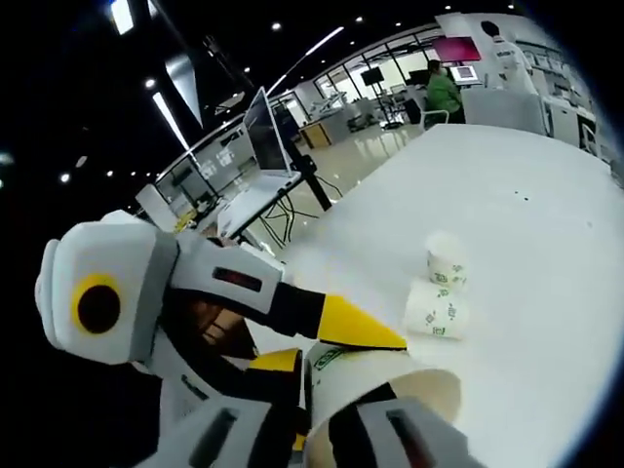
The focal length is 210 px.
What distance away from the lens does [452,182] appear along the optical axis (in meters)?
0.419

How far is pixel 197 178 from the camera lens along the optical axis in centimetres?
477.3

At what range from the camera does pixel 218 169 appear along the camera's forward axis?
4914 millimetres

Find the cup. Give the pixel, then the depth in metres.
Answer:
(353, 378), 0.064 metres

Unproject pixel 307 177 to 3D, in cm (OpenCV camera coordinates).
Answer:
(-1.8, -22.9, 62.7)

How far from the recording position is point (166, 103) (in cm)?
214.8

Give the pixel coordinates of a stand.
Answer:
(314, 183)

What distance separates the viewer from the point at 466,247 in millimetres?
286

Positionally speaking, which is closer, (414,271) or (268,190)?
(414,271)

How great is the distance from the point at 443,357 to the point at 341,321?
212 millimetres

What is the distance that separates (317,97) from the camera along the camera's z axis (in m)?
4.782

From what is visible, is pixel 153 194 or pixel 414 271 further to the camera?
pixel 153 194

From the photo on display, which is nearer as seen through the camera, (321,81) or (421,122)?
(421,122)

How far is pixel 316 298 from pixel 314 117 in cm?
540.0

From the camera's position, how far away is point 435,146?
60.2cm

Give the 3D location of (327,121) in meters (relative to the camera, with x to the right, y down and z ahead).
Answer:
(0.314, -2.889, 3.959)

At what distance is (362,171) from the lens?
7.998ft

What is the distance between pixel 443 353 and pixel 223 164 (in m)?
5.973

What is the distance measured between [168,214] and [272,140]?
18.015 feet

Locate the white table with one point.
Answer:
(526, 224)
